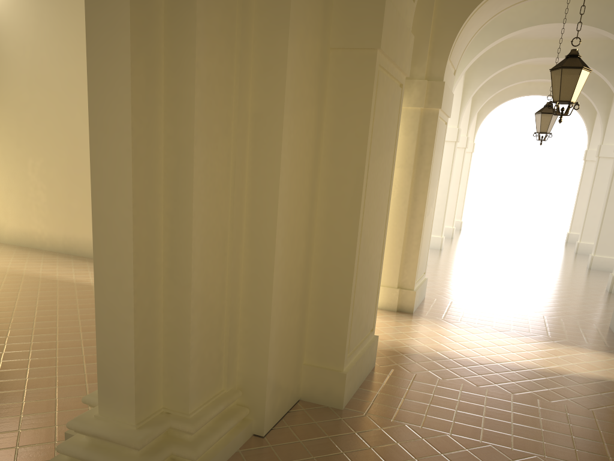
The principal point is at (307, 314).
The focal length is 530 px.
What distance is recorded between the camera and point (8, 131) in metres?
12.2

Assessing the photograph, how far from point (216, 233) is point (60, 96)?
9.58 metres

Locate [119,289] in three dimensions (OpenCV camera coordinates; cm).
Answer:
(-135, -18, 379)

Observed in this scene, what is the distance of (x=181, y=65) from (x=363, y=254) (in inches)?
106

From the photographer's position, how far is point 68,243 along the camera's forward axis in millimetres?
12357

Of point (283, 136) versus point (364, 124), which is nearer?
point (283, 136)

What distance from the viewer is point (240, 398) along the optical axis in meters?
4.99

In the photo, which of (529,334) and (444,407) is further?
(529,334)

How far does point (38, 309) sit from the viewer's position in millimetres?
8212

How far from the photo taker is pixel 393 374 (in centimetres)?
678

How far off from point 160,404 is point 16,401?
1984 millimetres

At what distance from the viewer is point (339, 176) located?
516 centimetres

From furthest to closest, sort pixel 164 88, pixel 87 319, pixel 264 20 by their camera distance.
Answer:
pixel 87 319 > pixel 264 20 > pixel 164 88

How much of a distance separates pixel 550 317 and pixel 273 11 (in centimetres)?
841

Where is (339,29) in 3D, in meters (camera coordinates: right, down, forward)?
(0.30, -2.61, 4.81)

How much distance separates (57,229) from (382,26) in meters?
10.1

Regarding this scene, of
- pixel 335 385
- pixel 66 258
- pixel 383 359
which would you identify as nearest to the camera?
pixel 335 385

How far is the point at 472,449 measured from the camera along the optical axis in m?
5.09

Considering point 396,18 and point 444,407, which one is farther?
point 444,407

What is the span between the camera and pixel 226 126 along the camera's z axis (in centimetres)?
406

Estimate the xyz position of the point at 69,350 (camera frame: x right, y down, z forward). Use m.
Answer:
(-3.03, 0.46, 6.69)

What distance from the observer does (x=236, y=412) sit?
4808mm

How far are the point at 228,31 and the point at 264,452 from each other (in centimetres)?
344
